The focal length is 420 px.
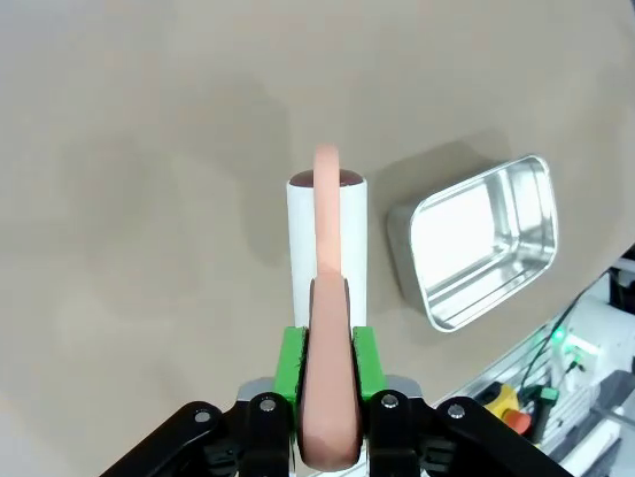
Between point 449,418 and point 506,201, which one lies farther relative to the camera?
point 506,201

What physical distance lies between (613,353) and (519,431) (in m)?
0.26

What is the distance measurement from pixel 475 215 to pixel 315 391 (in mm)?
352

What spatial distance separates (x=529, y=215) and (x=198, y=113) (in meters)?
0.35

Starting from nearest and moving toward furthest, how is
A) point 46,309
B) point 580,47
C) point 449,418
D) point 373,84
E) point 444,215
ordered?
point 449,418 → point 46,309 → point 373,84 → point 444,215 → point 580,47

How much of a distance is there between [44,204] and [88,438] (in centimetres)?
20.6

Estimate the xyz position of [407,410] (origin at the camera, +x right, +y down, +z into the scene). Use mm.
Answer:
(24, 47, 105)

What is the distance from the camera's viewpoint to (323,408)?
0.383 feet

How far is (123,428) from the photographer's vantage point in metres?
0.31

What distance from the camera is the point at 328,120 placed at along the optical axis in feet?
1.14

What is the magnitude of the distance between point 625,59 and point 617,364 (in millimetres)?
571

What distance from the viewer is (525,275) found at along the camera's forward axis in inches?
15.59

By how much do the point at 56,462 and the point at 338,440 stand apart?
34.0 cm

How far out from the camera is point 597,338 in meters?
0.67

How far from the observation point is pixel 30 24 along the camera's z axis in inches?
9.57

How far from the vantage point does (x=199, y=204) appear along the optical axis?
31.8 centimetres

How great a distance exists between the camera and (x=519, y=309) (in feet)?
1.55

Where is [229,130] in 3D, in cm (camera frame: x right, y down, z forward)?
(-7.0, -8.5, 31.8)

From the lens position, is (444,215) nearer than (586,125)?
Yes

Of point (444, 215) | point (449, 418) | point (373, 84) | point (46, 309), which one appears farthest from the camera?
point (444, 215)

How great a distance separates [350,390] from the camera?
124 mm

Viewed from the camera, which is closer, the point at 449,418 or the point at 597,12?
the point at 449,418

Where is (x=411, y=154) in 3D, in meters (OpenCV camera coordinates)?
(0.089, -0.079, 0.383)
